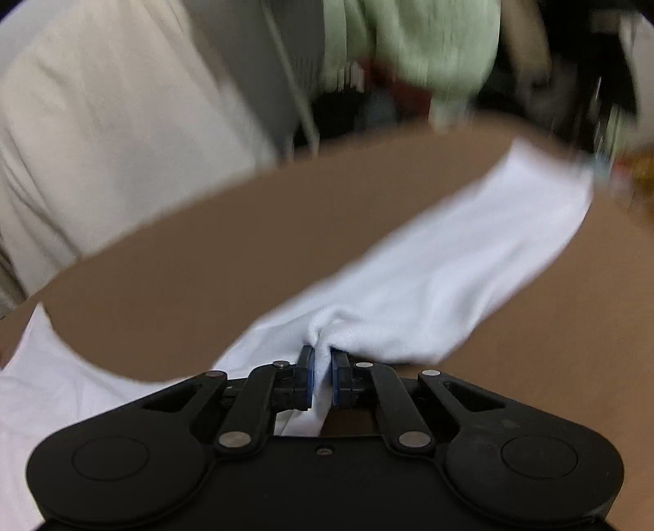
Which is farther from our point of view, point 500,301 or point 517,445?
point 500,301

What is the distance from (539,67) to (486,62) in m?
0.20

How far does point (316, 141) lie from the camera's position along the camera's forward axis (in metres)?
0.68

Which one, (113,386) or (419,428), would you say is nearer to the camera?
(419,428)

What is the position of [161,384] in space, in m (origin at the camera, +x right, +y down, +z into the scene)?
(-0.122, 0.075, 0.196)

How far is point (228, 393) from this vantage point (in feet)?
0.27

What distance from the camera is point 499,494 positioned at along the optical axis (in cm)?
3.7

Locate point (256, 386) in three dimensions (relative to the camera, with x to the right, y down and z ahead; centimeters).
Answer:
(-2.0, 2.9, 8.2)

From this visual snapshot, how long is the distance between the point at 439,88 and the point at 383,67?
13.0cm

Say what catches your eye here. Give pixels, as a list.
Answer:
- long white sleeve (511, 229)
- green garment (413, 49)
- worktop (245, 262)

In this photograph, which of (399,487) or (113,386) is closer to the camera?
(399,487)

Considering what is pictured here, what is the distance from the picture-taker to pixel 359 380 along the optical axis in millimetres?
100

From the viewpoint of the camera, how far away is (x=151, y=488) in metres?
0.04

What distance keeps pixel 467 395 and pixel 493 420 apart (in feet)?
0.06

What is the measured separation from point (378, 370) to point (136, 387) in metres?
0.20

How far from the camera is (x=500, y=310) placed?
17.5cm

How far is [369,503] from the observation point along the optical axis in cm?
4.1

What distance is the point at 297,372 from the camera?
101 mm
